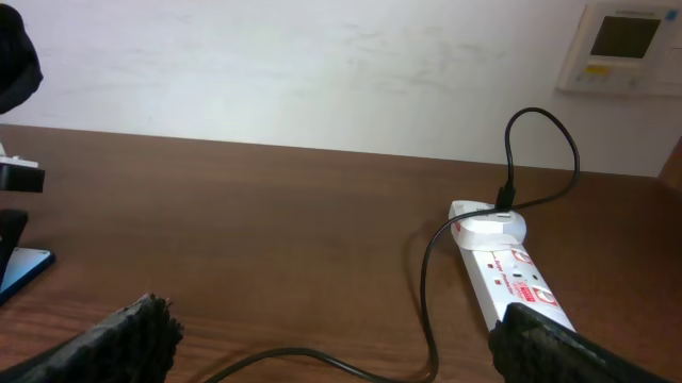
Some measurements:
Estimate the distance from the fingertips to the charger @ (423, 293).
25.7 cm.
